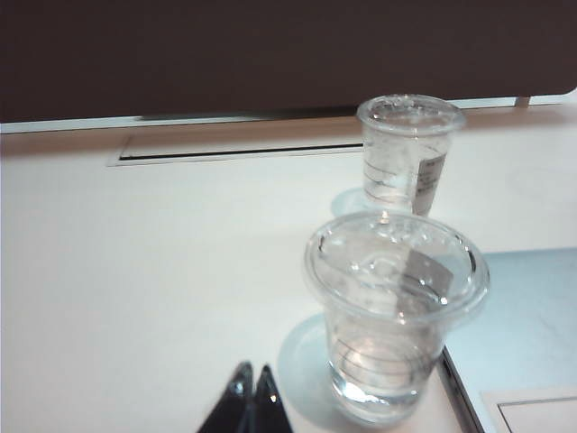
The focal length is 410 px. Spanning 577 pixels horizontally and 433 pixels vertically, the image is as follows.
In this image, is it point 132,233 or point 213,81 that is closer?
point 132,233

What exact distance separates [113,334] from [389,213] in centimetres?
26.5

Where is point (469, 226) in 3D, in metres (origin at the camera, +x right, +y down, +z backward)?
(0.183, 0.010, -0.435)

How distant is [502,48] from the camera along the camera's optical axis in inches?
26.98

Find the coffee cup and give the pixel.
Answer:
(394, 316)

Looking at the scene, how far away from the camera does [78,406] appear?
26.7cm

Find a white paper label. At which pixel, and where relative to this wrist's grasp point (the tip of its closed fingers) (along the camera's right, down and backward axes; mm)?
[428, 183], offset (131, -69, -281)

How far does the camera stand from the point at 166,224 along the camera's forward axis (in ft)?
1.462

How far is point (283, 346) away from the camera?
305 mm

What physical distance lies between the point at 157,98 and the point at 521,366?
605 millimetres

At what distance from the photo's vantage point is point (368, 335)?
8.17 inches

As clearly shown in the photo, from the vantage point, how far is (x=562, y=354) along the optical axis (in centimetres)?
26.7

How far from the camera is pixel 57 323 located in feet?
1.077

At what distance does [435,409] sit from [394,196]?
18.9 centimetres

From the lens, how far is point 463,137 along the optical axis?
0.641 m

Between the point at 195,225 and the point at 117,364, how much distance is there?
179 millimetres

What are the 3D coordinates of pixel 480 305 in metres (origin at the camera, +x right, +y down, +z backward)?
(0.136, 0.065, -0.304)

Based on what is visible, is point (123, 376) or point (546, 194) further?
point (546, 194)

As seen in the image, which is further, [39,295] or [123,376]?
[39,295]
